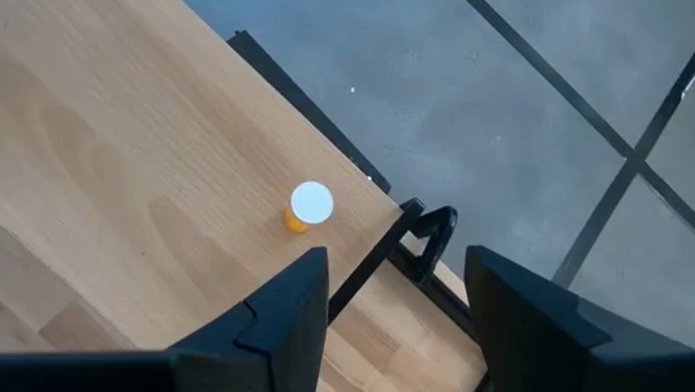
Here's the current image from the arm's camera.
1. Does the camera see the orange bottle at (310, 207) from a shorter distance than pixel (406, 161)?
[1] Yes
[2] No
[1] Yes
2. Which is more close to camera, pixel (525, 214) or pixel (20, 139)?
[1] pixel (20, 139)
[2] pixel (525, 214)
[1] pixel (20, 139)
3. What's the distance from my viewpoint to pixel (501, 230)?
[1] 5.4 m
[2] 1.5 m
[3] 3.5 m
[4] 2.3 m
[2] 1.5 m
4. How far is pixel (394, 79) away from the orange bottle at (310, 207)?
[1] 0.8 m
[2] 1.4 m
[2] 1.4 m
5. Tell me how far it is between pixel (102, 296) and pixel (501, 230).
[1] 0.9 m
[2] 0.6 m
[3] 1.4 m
[3] 1.4 m
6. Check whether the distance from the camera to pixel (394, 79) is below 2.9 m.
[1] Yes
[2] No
[1] Yes
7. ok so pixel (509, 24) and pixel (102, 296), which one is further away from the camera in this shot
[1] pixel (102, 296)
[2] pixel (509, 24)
[2] pixel (509, 24)
